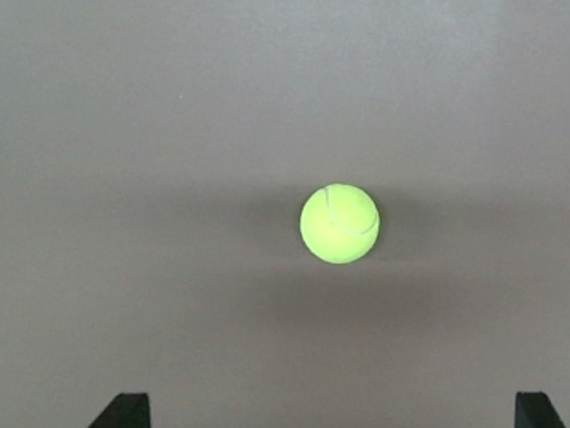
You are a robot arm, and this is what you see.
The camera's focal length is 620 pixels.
Estimate the distance between the camera and pixel (x=337, y=328).
Options: 125.5 centimetres | 57.2 centimetres

57.2 centimetres

what depth is pixel (x=267, y=237) at
Options: 56.2 centimetres | 396.8 centimetres | 206.8 centimetres | 107.8 centimetres

56.2 centimetres

Tell me the distance between the camera and pixel (x=146, y=61).
Options: 80.3 centimetres | 53.9 centimetres

53.9 centimetres

